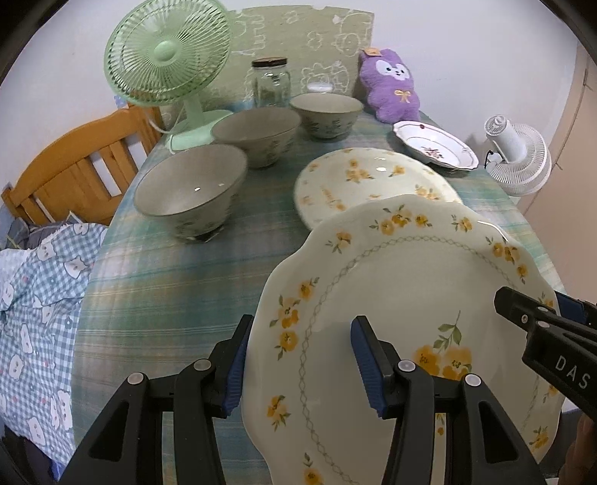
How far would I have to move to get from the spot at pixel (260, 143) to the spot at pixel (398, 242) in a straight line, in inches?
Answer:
Around 8.0 in
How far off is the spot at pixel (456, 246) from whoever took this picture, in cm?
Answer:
Around 13.8 cm
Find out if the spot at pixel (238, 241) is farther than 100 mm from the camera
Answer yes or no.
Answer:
Yes
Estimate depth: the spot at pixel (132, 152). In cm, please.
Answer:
Around 54.1 cm
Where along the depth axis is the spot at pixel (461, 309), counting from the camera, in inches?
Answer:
Around 4.8 in
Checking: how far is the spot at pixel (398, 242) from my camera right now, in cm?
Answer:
Around 14.0 cm
